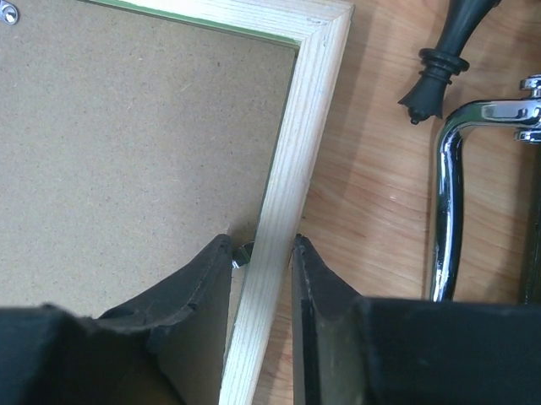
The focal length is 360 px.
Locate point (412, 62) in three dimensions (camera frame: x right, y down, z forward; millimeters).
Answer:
(54, -53, 137)

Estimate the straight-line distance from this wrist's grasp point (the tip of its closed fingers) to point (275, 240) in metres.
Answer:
0.009

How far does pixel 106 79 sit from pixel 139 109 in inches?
0.71

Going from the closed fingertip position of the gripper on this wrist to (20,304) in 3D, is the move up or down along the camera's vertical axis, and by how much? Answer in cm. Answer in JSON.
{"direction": "down", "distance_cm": 3.3}

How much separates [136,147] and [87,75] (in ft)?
0.113

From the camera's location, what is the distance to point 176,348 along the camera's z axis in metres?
0.063

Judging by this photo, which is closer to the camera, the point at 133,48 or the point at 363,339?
the point at 363,339

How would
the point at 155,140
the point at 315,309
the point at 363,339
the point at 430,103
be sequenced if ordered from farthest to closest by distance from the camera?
the point at 155,140
the point at 430,103
the point at 315,309
the point at 363,339

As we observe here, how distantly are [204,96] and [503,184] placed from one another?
0.403ft

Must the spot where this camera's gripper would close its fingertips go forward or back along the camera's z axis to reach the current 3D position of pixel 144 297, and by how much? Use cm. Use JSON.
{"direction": "back", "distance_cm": 6.5}

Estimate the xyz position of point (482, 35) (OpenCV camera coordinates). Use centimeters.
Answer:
(7.8, -6.1, 13.1)

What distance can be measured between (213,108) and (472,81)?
0.099m

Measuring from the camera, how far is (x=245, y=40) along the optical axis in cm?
13.5

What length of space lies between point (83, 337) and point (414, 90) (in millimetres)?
128

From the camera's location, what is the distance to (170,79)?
14.2 cm

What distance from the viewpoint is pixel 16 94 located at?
152 millimetres

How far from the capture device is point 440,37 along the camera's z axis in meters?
0.124

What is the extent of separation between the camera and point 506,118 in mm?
111

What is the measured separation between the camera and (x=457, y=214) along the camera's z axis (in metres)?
0.138

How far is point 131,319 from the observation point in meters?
0.067

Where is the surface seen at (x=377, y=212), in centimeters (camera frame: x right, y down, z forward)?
(4.5, 0.4, 15.2)

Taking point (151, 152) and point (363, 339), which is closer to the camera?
point (363, 339)

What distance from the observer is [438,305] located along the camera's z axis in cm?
3.4

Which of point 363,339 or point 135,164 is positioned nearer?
point 363,339

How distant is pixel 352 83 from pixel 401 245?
0.070 m

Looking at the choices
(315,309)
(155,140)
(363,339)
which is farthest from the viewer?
(155,140)

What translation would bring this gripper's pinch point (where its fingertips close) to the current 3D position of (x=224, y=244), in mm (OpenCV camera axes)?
(-11, -2, -18)
